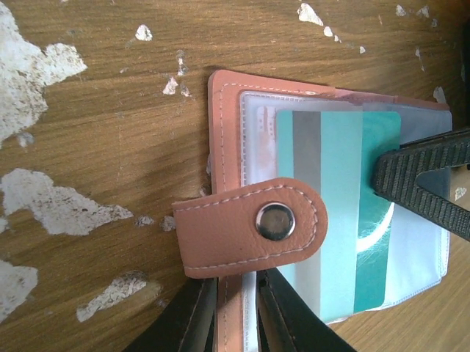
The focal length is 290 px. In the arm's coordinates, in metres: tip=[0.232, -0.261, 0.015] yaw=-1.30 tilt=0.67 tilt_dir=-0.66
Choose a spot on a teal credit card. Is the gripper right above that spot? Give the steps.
Teal credit card: at (328, 149)
Spot straight below the gripper: (232, 280)
Gap right in the picture ≈ 0.041 m
Gap up in the picture ≈ 0.044 m
Picture right, in the arm's axes = (cos(yaw), sin(yaw)) = (cos(-1.30), sin(-1.30)) = (0.267, -0.964)
Picture up, in the arm's axes = (-sin(yaw), cos(yaw)) = (0.964, 0.267)
Move = gap right * picture right + gap up * picture up = 0.041 * (0.267, -0.964) + 0.044 * (0.964, 0.267) = (0.053, -0.028) m
Goal = tip + move = (0.232, -0.261) + (0.053, -0.028) = (0.285, -0.289) m
Distance to move = sqrt(0.053^2 + (-0.028)^2) = 0.060 m
Lined up (within 0.02 m)? 0.060 >= 0.02, so no
